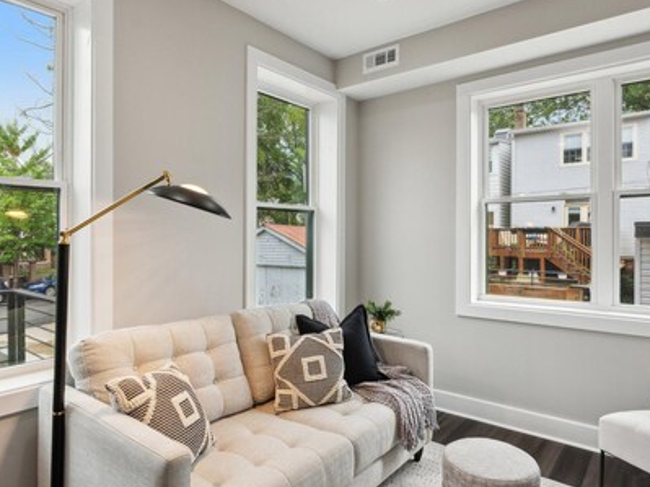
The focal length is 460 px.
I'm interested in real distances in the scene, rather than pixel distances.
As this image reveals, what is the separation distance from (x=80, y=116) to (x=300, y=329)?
5.38ft

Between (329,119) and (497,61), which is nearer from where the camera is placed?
(497,61)

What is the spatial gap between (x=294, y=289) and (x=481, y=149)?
1.83 m

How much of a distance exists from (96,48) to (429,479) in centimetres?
283

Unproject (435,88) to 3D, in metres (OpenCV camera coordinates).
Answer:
(0.86, -1.22, 3.64)

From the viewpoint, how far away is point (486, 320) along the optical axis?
3.41 metres

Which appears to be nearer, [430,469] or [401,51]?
[430,469]

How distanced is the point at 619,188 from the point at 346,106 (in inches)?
82.6

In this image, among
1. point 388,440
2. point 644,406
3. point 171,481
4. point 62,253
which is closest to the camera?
point 171,481

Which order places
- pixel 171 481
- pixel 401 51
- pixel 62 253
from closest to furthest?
pixel 171 481, pixel 62 253, pixel 401 51

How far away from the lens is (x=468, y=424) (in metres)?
3.33

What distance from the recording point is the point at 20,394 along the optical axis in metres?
1.91

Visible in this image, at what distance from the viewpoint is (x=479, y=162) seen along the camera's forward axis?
3569 mm

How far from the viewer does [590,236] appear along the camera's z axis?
3133 millimetres

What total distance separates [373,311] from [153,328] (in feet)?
6.06

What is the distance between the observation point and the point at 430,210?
368 cm

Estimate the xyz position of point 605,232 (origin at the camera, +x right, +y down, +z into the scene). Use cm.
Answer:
(182, -7, 306)

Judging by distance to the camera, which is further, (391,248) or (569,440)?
(391,248)

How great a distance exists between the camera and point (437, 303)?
364 cm

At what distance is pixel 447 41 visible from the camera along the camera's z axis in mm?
3199

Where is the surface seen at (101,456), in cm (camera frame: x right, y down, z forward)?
(-76, 73, 152)

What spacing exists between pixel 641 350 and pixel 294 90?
292 cm

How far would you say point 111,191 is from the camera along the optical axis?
2.22 metres
